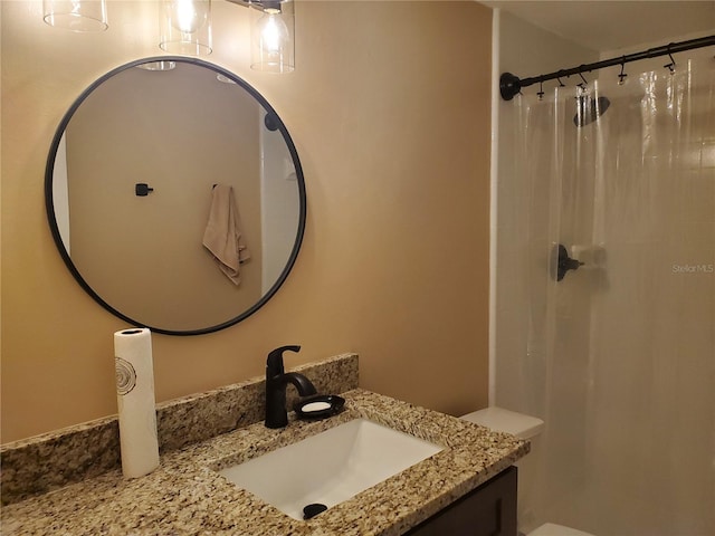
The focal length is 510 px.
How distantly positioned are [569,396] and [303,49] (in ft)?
5.82

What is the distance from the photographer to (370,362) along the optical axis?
5.62 feet

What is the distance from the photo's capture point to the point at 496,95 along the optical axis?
2148 millimetres

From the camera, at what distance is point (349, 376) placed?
1.60m

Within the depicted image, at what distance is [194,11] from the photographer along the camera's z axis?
1155 millimetres

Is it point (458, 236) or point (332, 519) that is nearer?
point (332, 519)

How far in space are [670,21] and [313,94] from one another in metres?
1.84

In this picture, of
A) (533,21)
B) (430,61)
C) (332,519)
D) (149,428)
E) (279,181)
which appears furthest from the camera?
(533,21)

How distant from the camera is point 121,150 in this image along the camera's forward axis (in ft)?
3.74

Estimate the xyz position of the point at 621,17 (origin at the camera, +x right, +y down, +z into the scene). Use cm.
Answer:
(116, -110, 223)

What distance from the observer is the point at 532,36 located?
90.3 inches

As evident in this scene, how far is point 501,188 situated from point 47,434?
183cm

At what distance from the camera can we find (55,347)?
1061 mm

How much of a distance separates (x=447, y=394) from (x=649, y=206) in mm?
1070

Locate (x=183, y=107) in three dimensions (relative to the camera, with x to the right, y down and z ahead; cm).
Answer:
(-42, -39, 123)

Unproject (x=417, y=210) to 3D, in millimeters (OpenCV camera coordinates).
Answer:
(218, -210, 1855)

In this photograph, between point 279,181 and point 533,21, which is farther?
point 533,21

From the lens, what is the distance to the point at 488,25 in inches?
83.1

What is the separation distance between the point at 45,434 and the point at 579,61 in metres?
2.71

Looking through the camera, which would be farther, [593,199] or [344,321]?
[593,199]

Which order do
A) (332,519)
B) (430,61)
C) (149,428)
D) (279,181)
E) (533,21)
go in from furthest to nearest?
(533,21) > (430,61) > (279,181) > (149,428) > (332,519)

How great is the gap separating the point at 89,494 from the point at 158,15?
104 centimetres

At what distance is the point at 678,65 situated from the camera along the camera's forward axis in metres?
1.83
